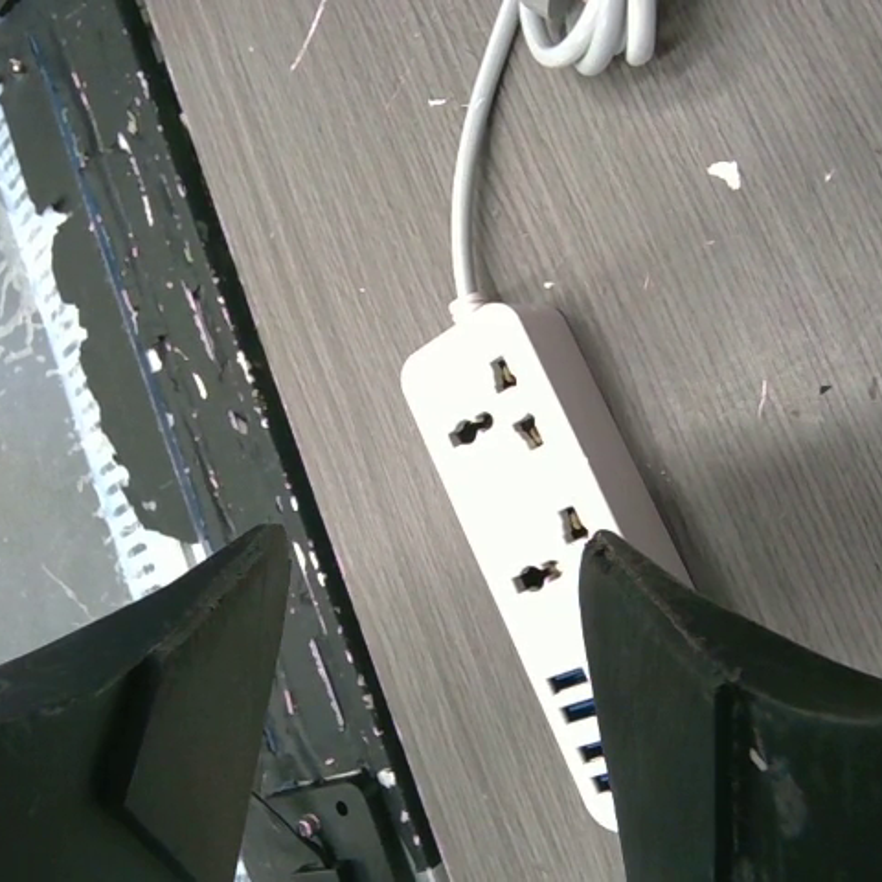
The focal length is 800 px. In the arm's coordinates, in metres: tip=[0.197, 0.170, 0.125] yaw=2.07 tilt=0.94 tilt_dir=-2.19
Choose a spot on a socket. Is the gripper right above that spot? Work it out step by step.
Socket: pixel (542, 482)
Going straight down, the gripper lands at: (596, 496)
Gap right in the picture ≈ -0.016 m
Gap up in the picture ≈ 0.003 m
Picture right, in the arm's axes = (cos(yaw), sin(yaw)) = (cos(2.07), sin(2.07)) = (-0.479, 0.878)
Picture up, in the arm's axes = (-sin(yaw), cos(yaw)) = (-0.878, -0.479)
Move = gap right × picture right + gap up × picture up = -0.016 × (-0.479, 0.878) + 0.003 × (-0.878, -0.479) = (0.005, -0.015) m
Goal = tip + move = (0.197, 0.170) + (0.005, -0.015) = (0.202, 0.155) m
Distance to move = √(0.005² + (-0.015)²) = 0.016 m
Lined up (within 0.02 m)? 0.016 < 0.02, so yes
